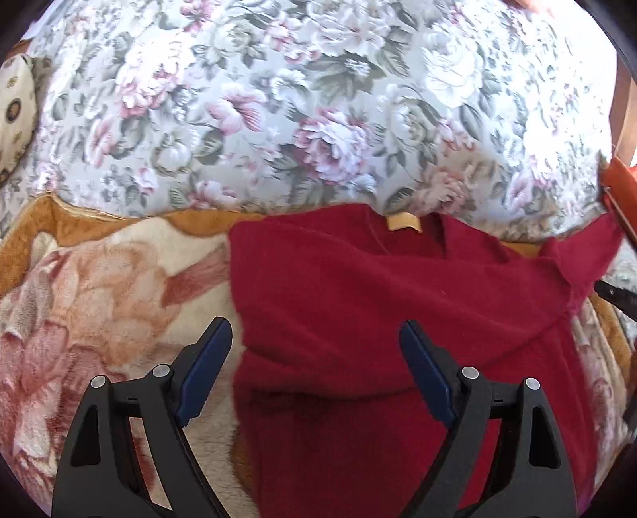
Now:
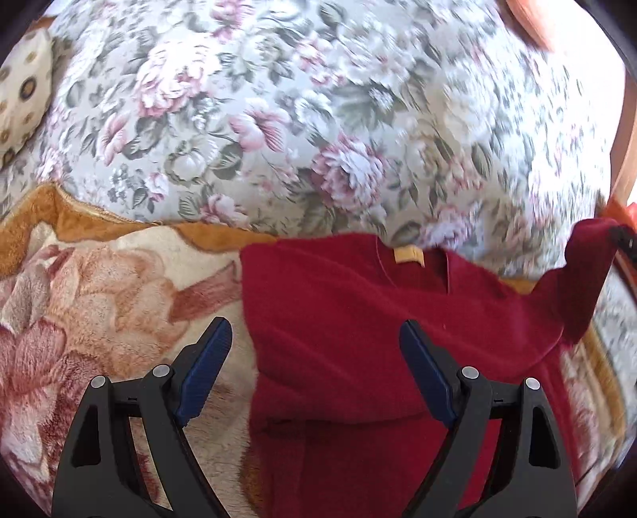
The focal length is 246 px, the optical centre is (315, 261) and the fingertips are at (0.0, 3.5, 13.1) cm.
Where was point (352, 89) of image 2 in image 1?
[326, 61]
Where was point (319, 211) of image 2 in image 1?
[306, 185]
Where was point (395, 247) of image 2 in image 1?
[387, 215]
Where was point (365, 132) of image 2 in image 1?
[344, 101]
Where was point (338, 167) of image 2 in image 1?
[319, 139]
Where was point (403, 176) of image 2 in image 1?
[388, 142]
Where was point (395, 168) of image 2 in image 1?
[379, 134]
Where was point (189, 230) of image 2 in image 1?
[179, 219]
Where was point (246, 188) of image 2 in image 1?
[230, 171]
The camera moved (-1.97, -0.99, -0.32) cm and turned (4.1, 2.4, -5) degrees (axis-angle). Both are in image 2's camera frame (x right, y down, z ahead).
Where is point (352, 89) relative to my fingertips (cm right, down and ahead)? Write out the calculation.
Match in image 1: (326, 61)
Lens distortion: noticeable, but triangulation still works here
Corrected for the turn = (326, 61) rotated by (-4.1, -2.4, 5) degrees = (331, 90)
Shift in x = 331 - 352 = -21 px
Pixels from centre = 331 - 315 = 16 px
Depth = (focal length * move right - pixels from centre * move ahead) / shift = (246 * (-1.97) - 16 * (-0.32)) / (-21) = (-484.62 - (-5.12)) / (-21) = -479.5 / (-21) = 22.8 cm
Right of the camera ~ 4.2 cm
Down from the camera ~ -19.5 cm
From the fingertips = (right, down, depth) - fingertips = (4.2, -19.5, 22.8) - (0.0, 3.5, 13.1) = (4.2, -23.0, 9.7) cm
Between the fingers? no
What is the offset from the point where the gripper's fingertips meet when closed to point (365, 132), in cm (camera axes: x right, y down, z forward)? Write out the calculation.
Match in image 1: (344, 101)
Lens distortion: noticeable, but triangulation still works here
Corrected for the turn = (344, 101) rotated by (-4.1, -2.4, 5) degrees = (345, 128)
Shift in x = 345 - 365 = -20 px
Pixels from centre = 345 - 315 = 30 px
Depth = (focal length * move right - pixels from centre * move ahead) / shift = (246 * (-1.97) - 30 * (-0.32)) / (-20) = (-484.62 - (-9.6)) / (-20) = -475.02 / (-20) = 23.8 cm
Right of the camera ~ 5.5 cm
Down from the camera ~ -14.0 cm
From the fingertips = (right, down, depth) - fingertips = (5.5, -14.0, 23.8) - (0.0, 3.5, 13.1) = (5.5, -17.5, 10.7) cm
Between the fingers? no
